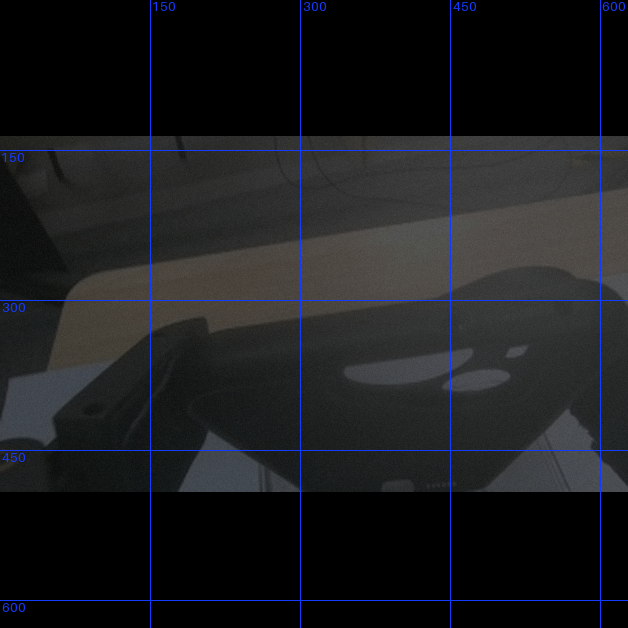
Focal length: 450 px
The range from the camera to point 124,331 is 13 inches.
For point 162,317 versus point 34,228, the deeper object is point 34,228.
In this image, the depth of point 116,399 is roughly 3 inches.
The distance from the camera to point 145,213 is 60 inches.
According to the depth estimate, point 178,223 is 58 inches from the camera.
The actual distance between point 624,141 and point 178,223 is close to 63 inches.
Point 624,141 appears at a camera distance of 60 inches.
